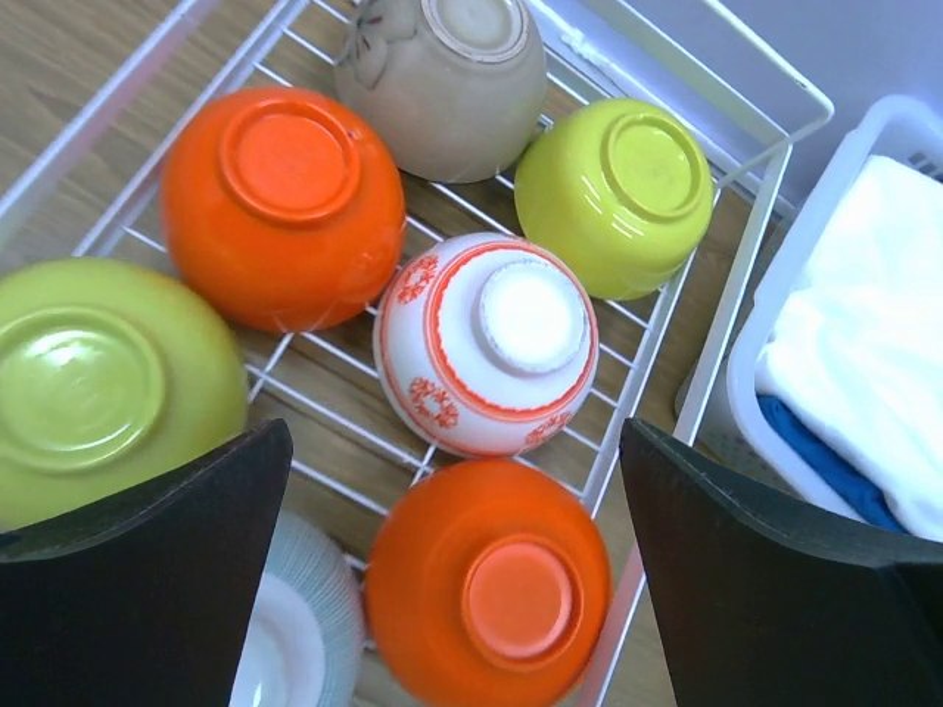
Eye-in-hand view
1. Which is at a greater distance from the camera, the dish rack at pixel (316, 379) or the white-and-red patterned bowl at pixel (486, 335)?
the dish rack
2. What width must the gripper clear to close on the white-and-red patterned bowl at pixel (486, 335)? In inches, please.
about 4.1 in
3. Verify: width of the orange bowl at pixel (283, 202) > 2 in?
yes
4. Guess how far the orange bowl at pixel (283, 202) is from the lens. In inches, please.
about 8.7 in
